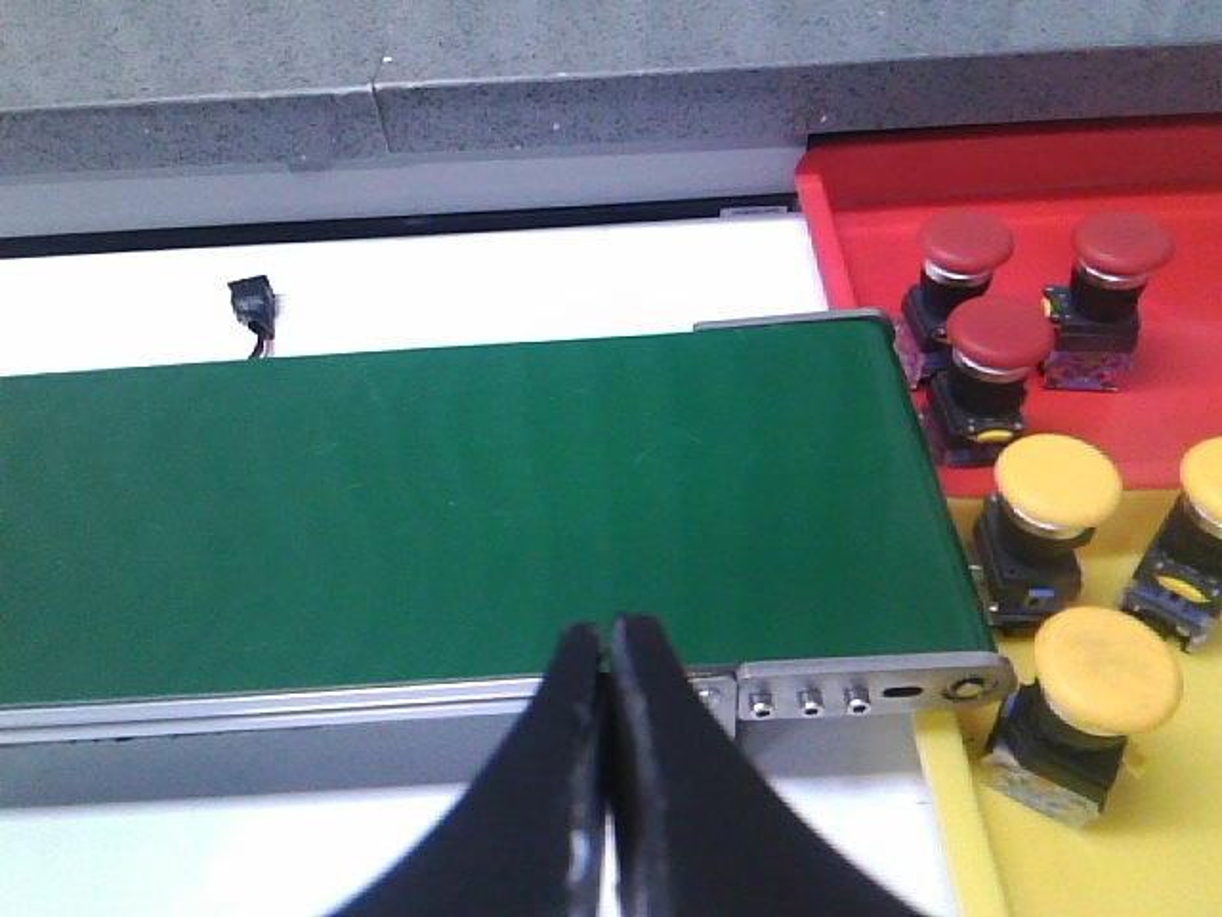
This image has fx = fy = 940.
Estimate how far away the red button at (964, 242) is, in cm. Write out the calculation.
Physical size ≈ 3.7 cm
Opposite edges: (919, 242), (1012, 242)
Apparent size = 1012 - 919 = 93 px
Distance = focal length * physical size / apparent size = 940 * 3.7 / 93 = 37.4 cm
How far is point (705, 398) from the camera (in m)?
0.351
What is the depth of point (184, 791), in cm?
32.9
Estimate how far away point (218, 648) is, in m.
0.293
